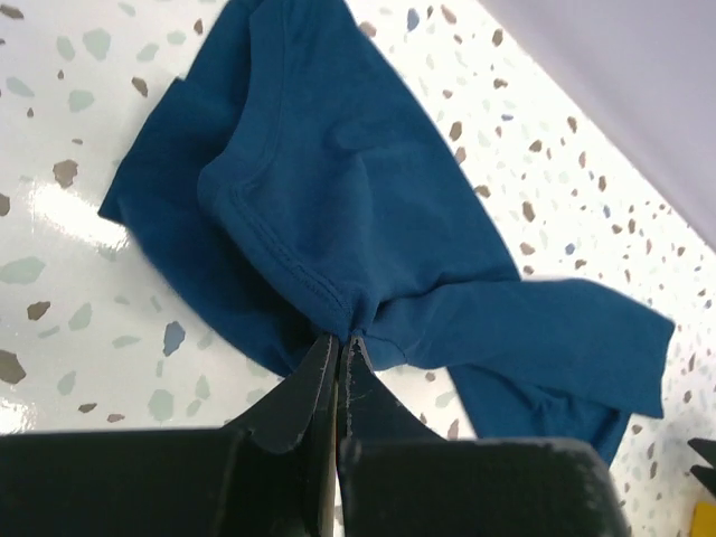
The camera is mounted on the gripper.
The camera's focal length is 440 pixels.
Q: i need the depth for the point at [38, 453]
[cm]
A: Its depth is about 3.2 centimetres.
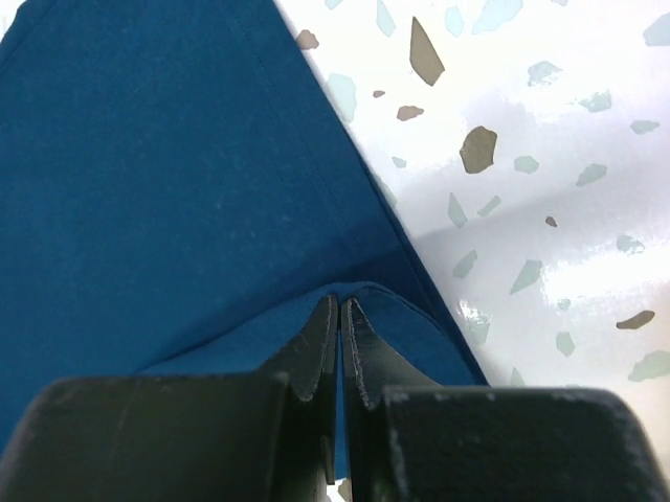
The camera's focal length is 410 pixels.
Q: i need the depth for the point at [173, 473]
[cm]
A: Its depth is about 2.9 centimetres.
